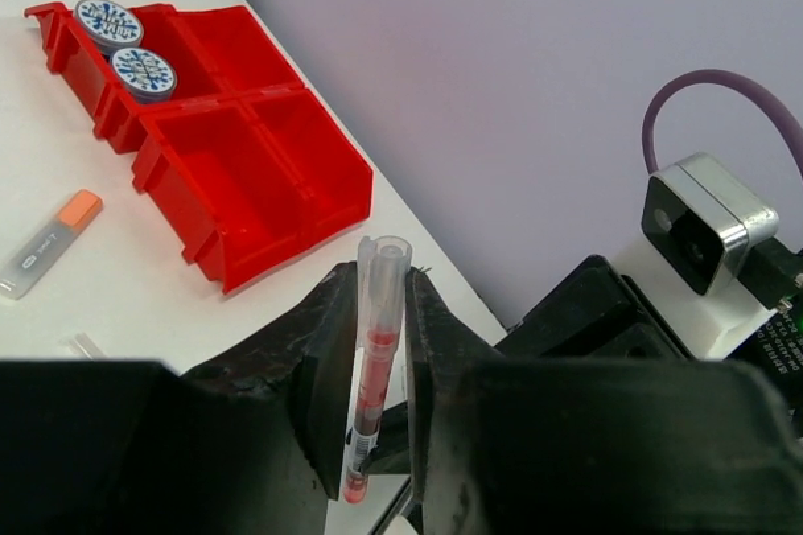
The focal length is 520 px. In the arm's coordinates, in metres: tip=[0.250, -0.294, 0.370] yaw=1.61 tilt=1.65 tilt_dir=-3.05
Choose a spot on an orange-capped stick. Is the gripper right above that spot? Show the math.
Orange-capped stick: at (44, 250)
Where the gripper would land: (379, 280)
Offset right in the image ≈ -0.108 m
Offset up in the image ≈ 0.186 m
Image right, in the arm's axes = (cos(yaw), sin(yaw)) = (cos(1.61), sin(1.61)) = (-0.039, 0.999)
Image up, in the arm's axes = (-sin(yaw), cos(yaw)) = (-0.999, -0.039)
Move = offset right × image right + offset up × image up = -0.108 × (-0.039, 0.999) + 0.186 × (-0.999, -0.039) = (-0.182, -0.115) m
Target = tip + move = (0.250, -0.294) + (-0.182, -0.115) = (0.068, -0.409) m
Distance to move = √((-0.182)² + (-0.115)²) = 0.215 m
Lined up (within 0.02 m)? 0.215 ≥ 0.02, so no
